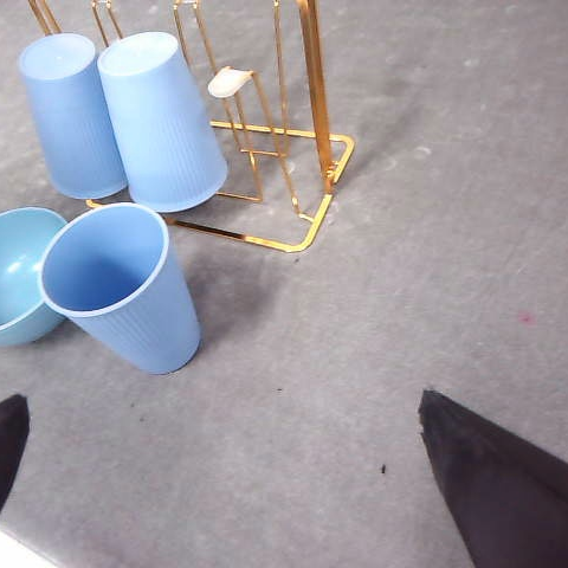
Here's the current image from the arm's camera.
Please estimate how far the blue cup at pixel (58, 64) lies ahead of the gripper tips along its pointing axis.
30.7 centimetres
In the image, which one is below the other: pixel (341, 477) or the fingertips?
Pixel (341, 477)
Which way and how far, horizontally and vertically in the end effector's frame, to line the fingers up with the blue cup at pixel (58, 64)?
Left 11.8 centimetres, then up 7.9 centimetres
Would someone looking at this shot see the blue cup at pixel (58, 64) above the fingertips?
Yes
